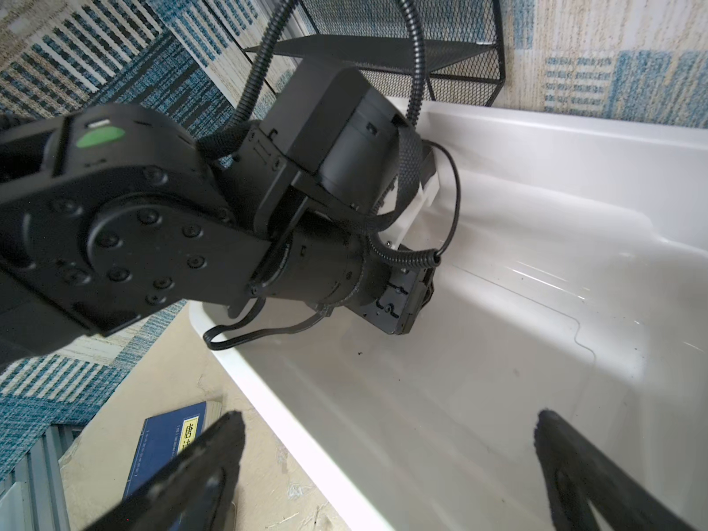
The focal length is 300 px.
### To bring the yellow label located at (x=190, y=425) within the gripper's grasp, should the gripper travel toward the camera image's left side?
yes

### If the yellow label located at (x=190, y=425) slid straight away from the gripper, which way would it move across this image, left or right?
left

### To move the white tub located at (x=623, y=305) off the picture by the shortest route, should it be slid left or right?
right

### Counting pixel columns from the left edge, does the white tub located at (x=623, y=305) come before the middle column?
no

